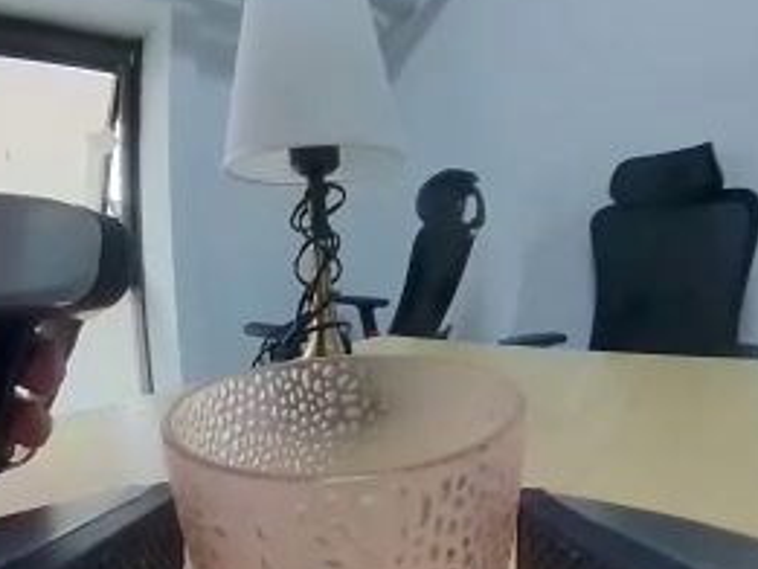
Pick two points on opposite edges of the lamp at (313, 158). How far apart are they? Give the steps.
Actual size ≈ 14.1 cm
Edge pixels: (228, 149), (396, 168)
Apparent size = √((396 - 228)² + (168 - 149)²) = 169 px
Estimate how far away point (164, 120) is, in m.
1.333
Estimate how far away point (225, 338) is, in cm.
149.2
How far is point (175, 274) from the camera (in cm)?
134.8
